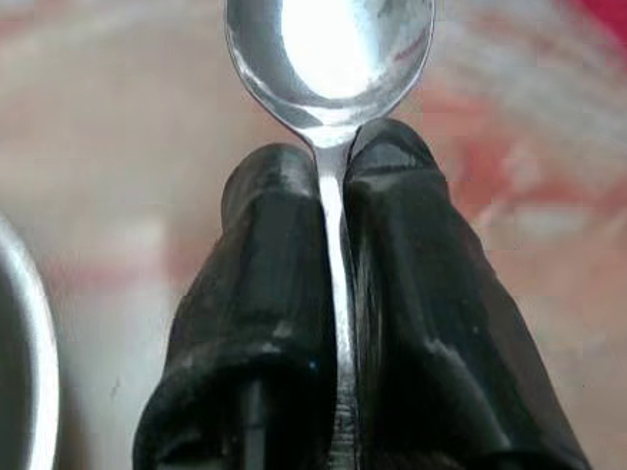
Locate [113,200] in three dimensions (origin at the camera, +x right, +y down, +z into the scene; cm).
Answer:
(-6.8, -1.2, 19.5)

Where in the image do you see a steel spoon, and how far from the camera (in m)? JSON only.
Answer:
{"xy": [330, 5], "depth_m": 0.114}

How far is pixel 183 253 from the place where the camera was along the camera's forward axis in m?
0.182

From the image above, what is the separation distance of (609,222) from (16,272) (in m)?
0.208

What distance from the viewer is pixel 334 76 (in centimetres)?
11.3

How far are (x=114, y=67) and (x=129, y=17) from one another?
48 mm

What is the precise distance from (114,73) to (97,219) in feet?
0.284

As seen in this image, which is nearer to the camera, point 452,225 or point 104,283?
point 452,225

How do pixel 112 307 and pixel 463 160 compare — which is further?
pixel 463 160

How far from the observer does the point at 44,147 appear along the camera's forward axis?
0.208 meters

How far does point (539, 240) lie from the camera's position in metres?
0.213

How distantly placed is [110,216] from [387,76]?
115 mm

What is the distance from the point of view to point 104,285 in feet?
0.550

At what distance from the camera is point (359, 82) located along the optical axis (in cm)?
11.3

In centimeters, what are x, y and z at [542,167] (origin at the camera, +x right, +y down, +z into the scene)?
(9.7, -2.9, 24.7)

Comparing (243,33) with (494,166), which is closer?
(243,33)

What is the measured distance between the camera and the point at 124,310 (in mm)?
162

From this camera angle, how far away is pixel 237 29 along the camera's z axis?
114mm
